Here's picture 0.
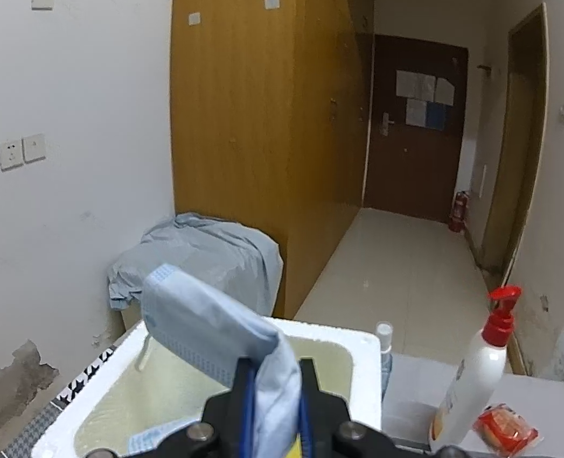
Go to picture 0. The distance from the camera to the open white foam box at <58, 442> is 118 mm.
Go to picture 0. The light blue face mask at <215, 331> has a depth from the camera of 118 mm.
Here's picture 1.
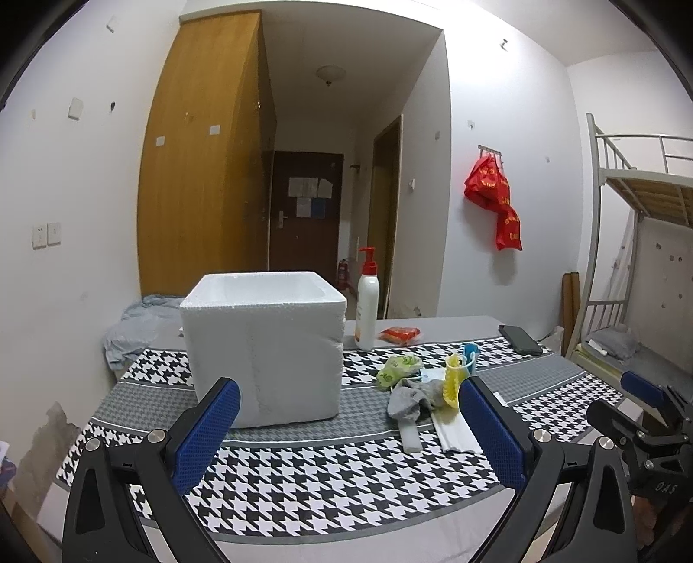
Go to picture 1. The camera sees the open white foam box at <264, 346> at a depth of 264 mm.
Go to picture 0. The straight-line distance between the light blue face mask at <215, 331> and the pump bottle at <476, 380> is 242 mm.
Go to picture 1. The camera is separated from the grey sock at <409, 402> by 307 mm.
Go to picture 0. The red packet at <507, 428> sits 262 mm from the camera.
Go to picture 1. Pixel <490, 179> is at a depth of 1288 mm.
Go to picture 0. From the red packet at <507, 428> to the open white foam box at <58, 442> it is 427 mm.
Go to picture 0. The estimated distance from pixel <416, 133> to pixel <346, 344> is 3613 mm.
